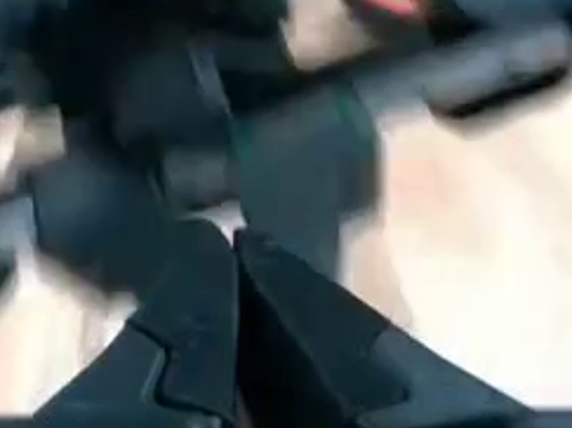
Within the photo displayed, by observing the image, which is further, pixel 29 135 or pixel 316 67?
pixel 29 135

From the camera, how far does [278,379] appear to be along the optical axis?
8.1 cm

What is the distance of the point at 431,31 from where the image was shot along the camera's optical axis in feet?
0.541

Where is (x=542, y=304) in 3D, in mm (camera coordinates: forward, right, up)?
(288, 87, -30)

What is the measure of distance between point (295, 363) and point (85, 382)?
0.81 inches

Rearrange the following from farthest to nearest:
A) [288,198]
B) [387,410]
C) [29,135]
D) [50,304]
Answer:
1. [29,135]
2. [50,304]
3. [288,198]
4. [387,410]

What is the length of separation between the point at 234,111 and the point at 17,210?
5.5 centimetres

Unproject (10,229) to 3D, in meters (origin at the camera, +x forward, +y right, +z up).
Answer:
(0.169, -0.063, -0.004)

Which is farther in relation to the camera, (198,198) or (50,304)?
(50,304)

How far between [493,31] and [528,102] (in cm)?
3.5

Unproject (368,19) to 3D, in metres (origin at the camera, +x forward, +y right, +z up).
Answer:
(0.482, 0.050, 0.122)

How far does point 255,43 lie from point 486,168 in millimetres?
212

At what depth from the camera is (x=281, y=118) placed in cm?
15.0

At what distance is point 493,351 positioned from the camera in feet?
0.919

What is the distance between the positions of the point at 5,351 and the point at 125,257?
0.239m

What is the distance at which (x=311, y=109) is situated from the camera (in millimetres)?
150

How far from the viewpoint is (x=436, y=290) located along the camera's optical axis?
1.008 feet

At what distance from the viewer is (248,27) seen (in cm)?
15.2

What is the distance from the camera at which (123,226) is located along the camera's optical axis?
149 millimetres

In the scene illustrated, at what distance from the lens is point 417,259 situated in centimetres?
32.1

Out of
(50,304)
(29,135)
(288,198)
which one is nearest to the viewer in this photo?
(288,198)

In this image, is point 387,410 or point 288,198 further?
point 288,198

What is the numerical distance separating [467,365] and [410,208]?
0.277 feet
